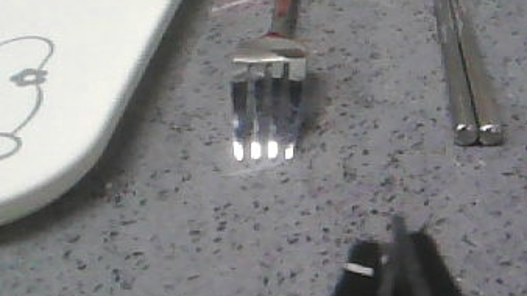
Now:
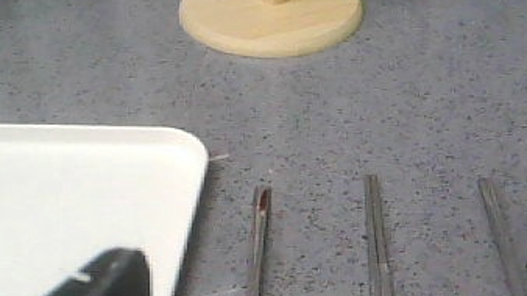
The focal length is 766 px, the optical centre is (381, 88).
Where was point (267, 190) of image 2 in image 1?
out of view
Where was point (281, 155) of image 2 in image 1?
out of view
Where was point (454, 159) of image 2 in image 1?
out of view
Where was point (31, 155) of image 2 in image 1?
out of view
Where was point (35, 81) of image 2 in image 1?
out of view
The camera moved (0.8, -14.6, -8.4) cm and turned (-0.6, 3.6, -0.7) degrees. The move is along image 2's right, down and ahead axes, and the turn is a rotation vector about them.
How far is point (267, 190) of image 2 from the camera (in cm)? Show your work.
Match in image 1: out of view, so can't triangulate
Estimated depth ~ 45.6 cm
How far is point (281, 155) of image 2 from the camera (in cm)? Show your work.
Match in image 1: out of view, so can't triangulate
Estimated depth ~ 48.6 cm
